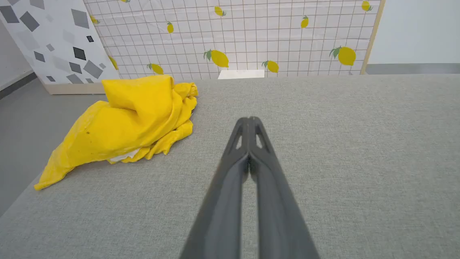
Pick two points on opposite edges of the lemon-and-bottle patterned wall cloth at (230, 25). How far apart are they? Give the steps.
Actual size ≈ 123.8 cm
Opposite edges: (95, 25), (373, 25)
Size in the image = 373 - 95 = 278 px
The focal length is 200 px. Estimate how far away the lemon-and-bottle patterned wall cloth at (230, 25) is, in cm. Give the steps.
Distance = focal length * actual size / size in the image = 200 * 123.8 / 278 = 89.1 cm
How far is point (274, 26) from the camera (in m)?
0.844
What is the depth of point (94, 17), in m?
0.879
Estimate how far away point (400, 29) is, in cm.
96.5
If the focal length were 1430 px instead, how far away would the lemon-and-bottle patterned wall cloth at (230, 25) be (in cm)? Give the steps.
Distance = focal length * actual size / size in the image = 1430 * 123.8 / 278 = 636.8 cm
